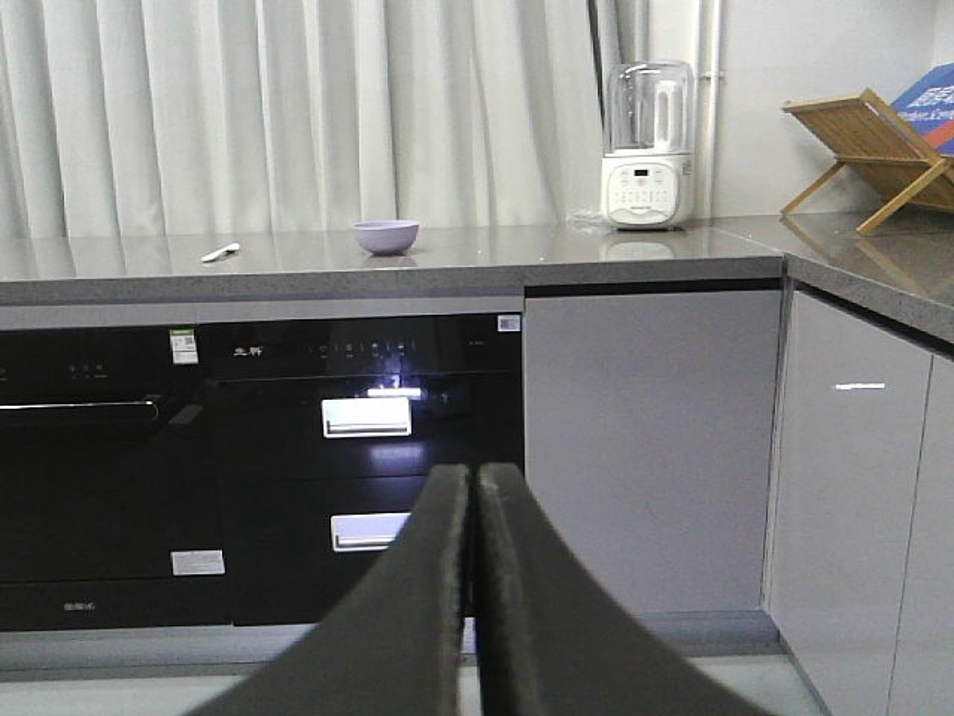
**Question:** Say which is more distant from the camera: the bowl or the white blender.
**Answer:** The white blender

**Question:** Give an estimate of the overall length of the white blender.
**Answer:** About 1.2 ft

**Question:** Using depth, how far is the bowl @ <379, 237> from the white blender @ <650, 108>?
**Answer:** About 2.3 ft

